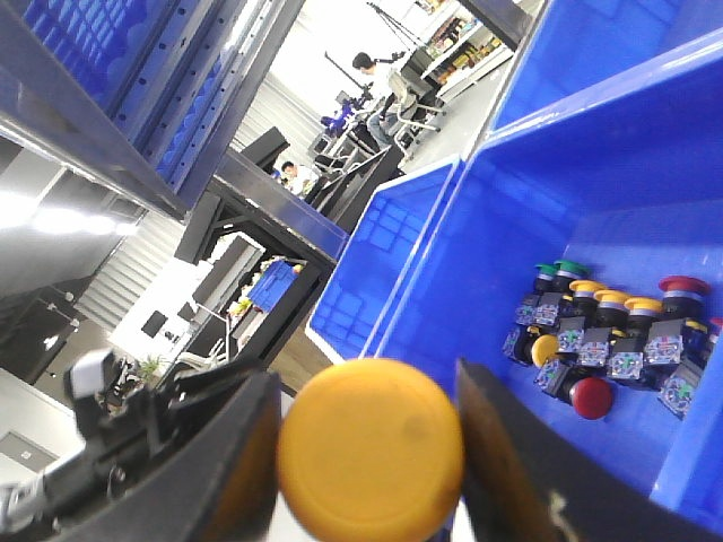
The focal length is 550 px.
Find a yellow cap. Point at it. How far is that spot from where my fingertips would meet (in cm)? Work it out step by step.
Where the fingertips would meet: pixel (372, 410), depth ≈ 11.7 cm
Yellow cap: pixel (372, 461), depth ≈ 10.5 cm
Ahead = object depth - fingertip depth = 10.5 - 11.7 = -1.2 cm
Right of the fingertips ≈ 0.0 cm
Down from the fingertips ≈ 0.6 cm
Distance = sqrt(ahead^2 + right^2 + down^2) = sqrt((-1.2)^2 + 0.0^2 + 0.6^2) = 1.3 cm
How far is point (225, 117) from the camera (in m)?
1.036
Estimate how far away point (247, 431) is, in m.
0.094
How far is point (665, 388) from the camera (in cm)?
43.0
